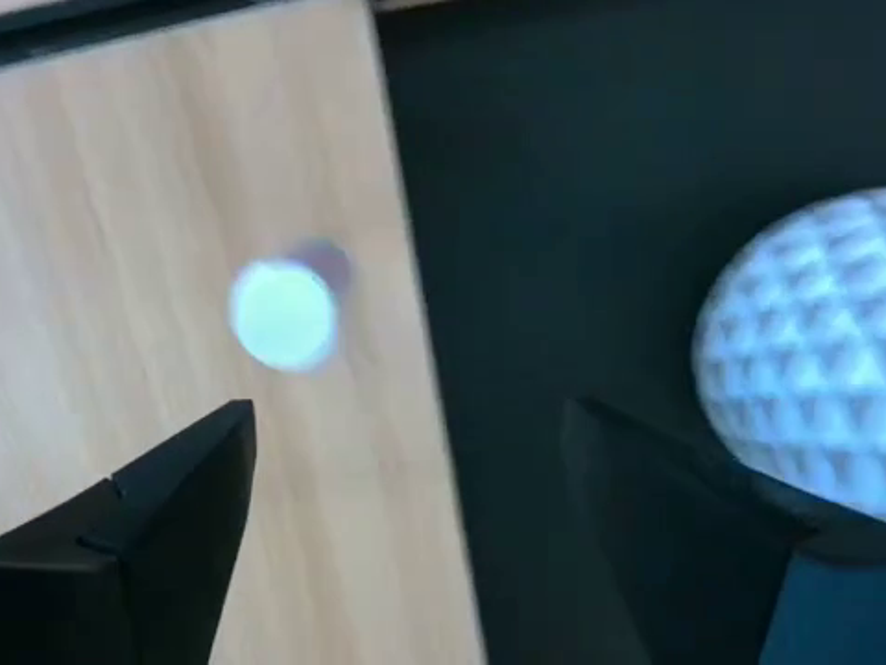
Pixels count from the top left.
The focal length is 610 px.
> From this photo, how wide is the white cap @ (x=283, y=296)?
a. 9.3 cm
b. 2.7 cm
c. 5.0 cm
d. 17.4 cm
b.
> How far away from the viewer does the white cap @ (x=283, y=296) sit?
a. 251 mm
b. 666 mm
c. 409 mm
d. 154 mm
d.
